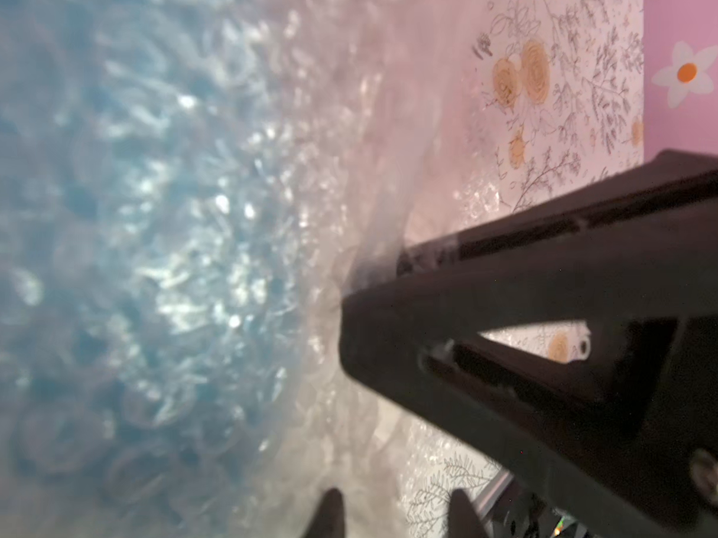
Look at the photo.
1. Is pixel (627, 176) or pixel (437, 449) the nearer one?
pixel (627, 176)
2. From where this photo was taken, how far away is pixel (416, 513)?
around 21.2 cm
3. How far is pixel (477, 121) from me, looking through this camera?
around 21.6 cm
